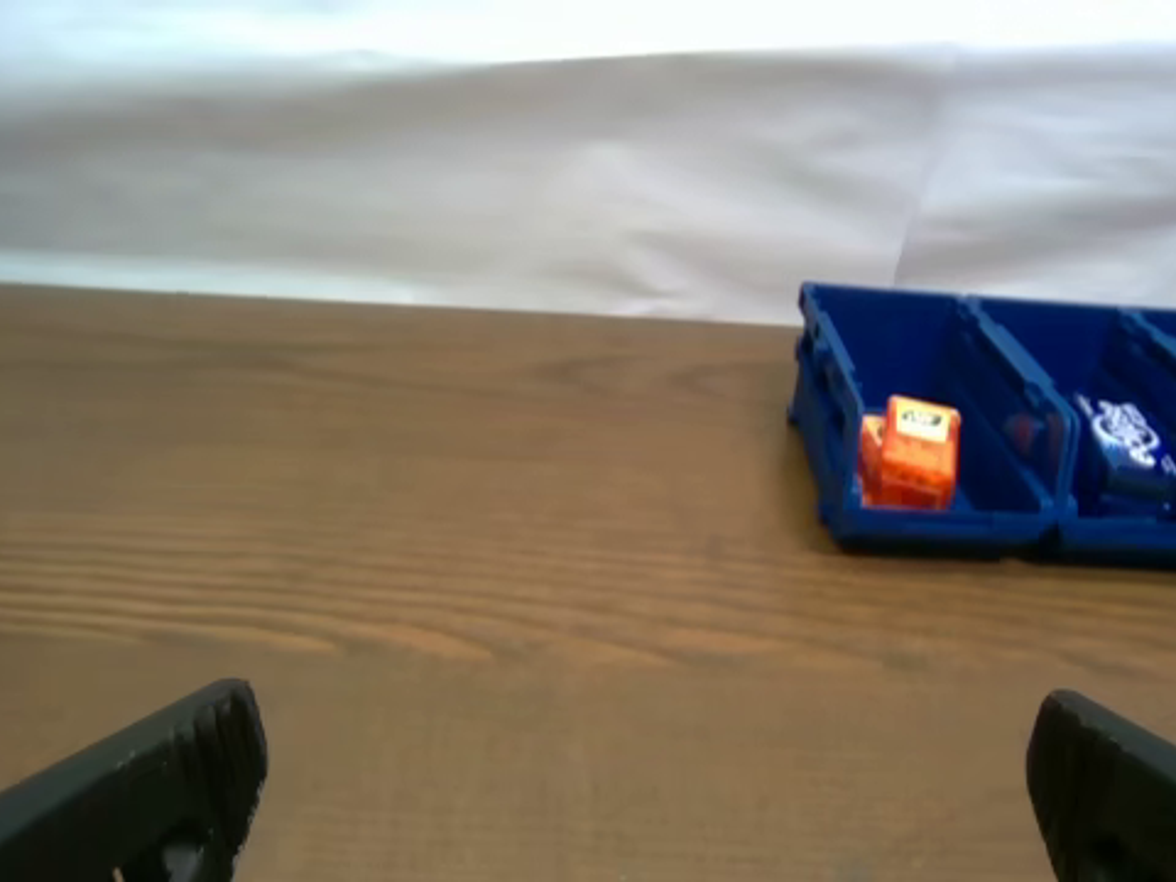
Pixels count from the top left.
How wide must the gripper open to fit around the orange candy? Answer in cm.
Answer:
4.7 centimetres
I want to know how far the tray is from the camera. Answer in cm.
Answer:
38.5 centimetres
